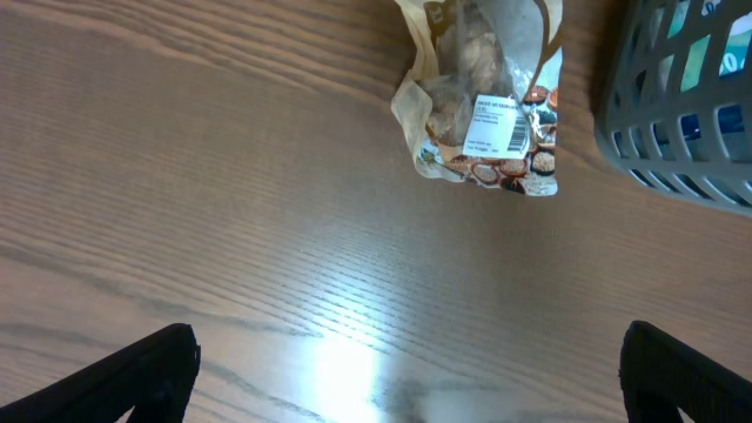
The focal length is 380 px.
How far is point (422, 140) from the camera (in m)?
0.235
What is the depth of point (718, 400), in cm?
6.2
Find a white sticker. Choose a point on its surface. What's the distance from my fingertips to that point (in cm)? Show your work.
Where the fingertips would meet: pixel (375, 346), depth: about 9.5 cm
White sticker: pixel (497, 140), depth: about 25.8 cm
Ahead = object depth - fingertip depth = 25.8 - 9.5 = 16.3 cm
Right of the fingertips: about 8.1 cm
Down from the fingertips: about -8.2 cm
Total distance = sqrt(ahead^2 + right^2 + down^2) = sqrt(16.3^2 + 8.1^2 + (-8.2)^2) = 20.0 cm
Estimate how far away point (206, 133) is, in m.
0.292
